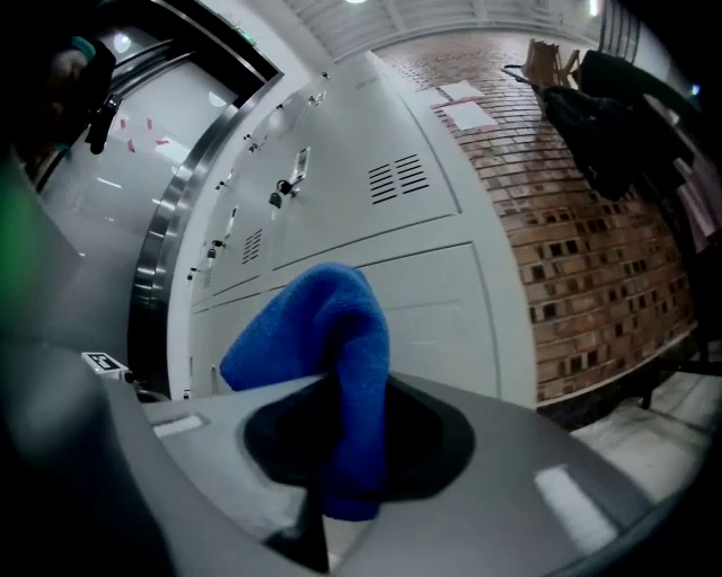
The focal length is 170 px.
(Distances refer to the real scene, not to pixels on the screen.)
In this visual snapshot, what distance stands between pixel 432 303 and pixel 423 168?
0.152 meters

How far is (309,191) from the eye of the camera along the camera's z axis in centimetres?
25.1

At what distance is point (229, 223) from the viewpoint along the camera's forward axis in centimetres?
42.7

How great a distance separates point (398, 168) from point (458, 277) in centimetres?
15.0

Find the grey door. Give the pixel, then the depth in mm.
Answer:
[440, 302], 132 mm

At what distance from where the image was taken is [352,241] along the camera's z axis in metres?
0.188

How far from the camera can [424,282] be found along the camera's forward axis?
14.1cm

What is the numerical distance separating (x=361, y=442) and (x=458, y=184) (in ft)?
0.732

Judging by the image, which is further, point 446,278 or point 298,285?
point 446,278

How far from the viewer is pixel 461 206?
137mm

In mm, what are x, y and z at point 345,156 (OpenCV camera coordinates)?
(-26, -210, 234)

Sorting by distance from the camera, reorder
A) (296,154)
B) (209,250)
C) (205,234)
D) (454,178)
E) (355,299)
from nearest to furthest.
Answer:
1. (355,299)
2. (454,178)
3. (296,154)
4. (209,250)
5. (205,234)

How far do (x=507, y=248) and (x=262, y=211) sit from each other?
0.418 meters

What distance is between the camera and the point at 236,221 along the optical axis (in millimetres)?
398

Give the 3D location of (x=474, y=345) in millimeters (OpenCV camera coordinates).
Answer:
(86, 45, 112)

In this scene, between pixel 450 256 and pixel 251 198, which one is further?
pixel 251 198

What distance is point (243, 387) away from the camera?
0.085 meters

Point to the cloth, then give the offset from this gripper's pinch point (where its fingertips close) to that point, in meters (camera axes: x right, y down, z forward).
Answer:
(331,328), offset (-0.010, -0.029, -0.012)

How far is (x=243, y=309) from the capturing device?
27.5cm

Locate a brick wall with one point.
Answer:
(599, 225)
